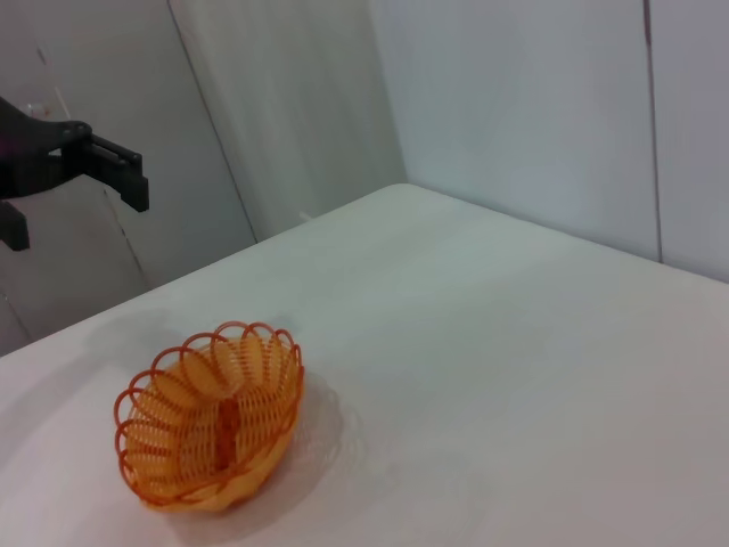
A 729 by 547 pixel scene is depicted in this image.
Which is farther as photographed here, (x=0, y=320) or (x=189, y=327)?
(x=0, y=320)

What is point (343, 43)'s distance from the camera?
1.11 m

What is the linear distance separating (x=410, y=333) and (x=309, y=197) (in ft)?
3.02

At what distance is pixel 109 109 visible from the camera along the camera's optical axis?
63.25 inches

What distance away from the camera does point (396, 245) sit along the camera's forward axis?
766mm

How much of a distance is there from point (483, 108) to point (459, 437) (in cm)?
36.9

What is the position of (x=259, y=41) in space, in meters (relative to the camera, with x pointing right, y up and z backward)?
(-0.218, 0.453, -1.342)

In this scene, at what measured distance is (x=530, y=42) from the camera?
606 millimetres

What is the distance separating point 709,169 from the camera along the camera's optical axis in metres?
0.51

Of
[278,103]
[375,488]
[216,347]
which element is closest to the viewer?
[375,488]

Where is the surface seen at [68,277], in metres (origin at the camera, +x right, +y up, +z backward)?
(-0.740, -0.004, -1.699)

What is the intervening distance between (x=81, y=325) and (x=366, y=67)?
0.59 metres

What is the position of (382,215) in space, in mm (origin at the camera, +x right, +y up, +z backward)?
(13, 74, -851)

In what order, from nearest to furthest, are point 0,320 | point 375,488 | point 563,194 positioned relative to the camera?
point 375,488, point 563,194, point 0,320

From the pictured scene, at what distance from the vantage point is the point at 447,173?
0.82 meters

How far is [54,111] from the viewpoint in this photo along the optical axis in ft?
5.12

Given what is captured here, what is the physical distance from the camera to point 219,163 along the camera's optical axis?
5.780 ft

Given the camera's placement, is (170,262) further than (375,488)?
Yes

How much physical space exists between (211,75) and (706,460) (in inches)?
56.49

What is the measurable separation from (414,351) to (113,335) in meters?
0.34

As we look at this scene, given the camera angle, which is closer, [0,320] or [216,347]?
[216,347]

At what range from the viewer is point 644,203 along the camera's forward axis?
579 mm

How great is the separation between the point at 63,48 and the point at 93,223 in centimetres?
40.5
